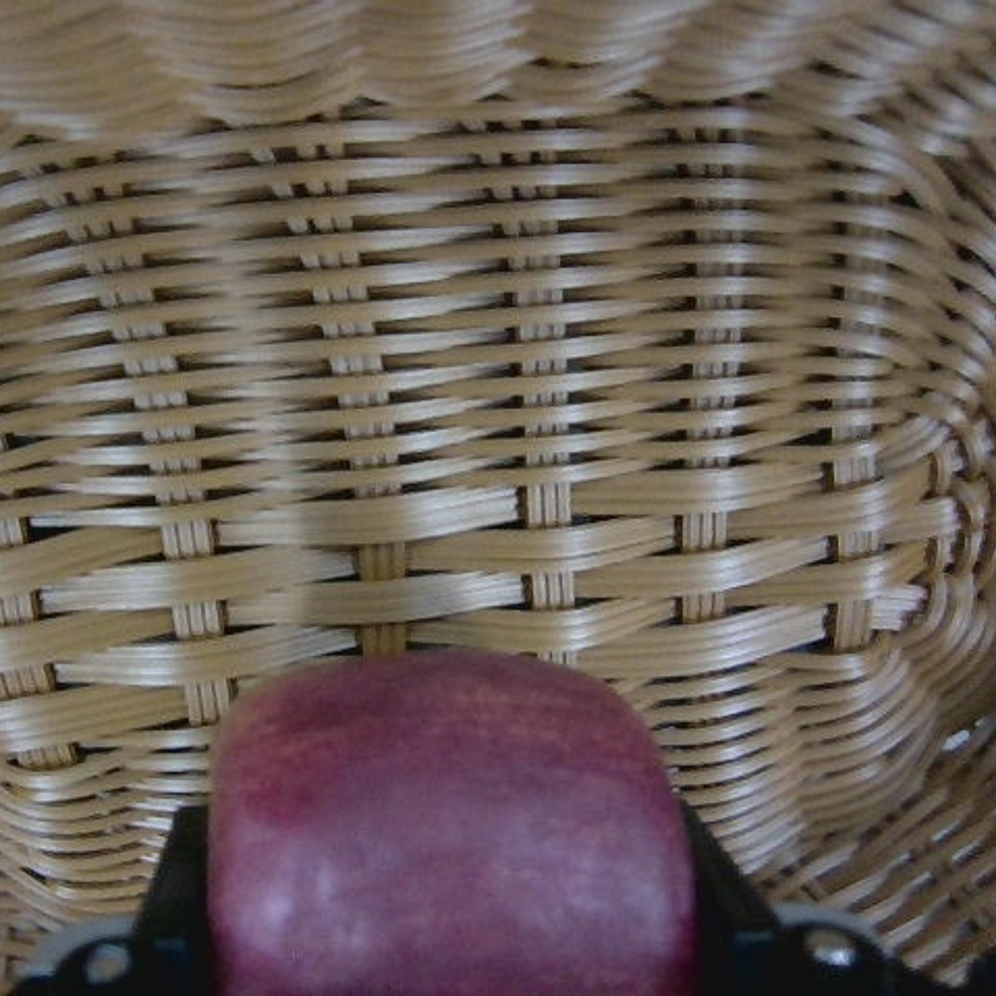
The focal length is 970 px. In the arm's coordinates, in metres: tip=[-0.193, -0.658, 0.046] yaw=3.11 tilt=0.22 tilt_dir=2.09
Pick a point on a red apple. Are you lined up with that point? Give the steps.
Red apple: at (453, 820)
Spot straight below the gripper: (401, 747)
Gap right in the picture ≈ -0.003 m
Gap up in the picture ≈ 0.027 m (as if seen from straight overhead; perspective puts the point's pixel below the landing spot)
Picture right, in the arm's axes = (cos(yaw), sin(yaw)) = (cos(3.11), sin(3.11)) = (-1.000, 0.032)
Picture up, in the arm's axes = (-sin(yaw), cos(yaw)) = (-0.032, -1.000)
Move = gap right · picture right + gap up · picture up = -0.003 · (-1.000, 0.032) + 0.027 · (-0.032, -1.000) = (0.002, -0.027) m
Target = tip + move = (-0.193, -0.658) + (0.002, -0.027) = (-0.191, -0.685) m
Distance to move = √(0.002² + (-0.027)²) = 0.027 m
Lined up (within 0.02 m)? 0.027 ≥ 0.02, so no
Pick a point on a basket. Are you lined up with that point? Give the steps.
Basket: at (162, 353)
Spot straight below the gripper: (401, 747)
Gap right in the picture ≈ -0.039 m
Gap up in the picture ≈ 0.080 m
Picture right, in the arm's axes = (cos(yaw), sin(yaw)) = (cos(3.11), sin(3.11)) = (-1.000, 0.032)
Picture up, in the arm's axes = (-sin(yaw), cos(yaw)) = (-0.032, -1.000)
Move = gap right · picture right + gap up · picture up = -0.039 · (-1.000, 0.032) + 0.080 · (-0.032, -1.000) = (0.036, -0.081) m
Target = tip + move = (-0.193, -0.658) + (0.036, -0.081) = (-0.157, -0.739) m
Distance to move = √(0.036² + (-0.081)²) = 0.089 m
Lined up (within 0.02 m)? 0.089 ≥ 0.02, so no
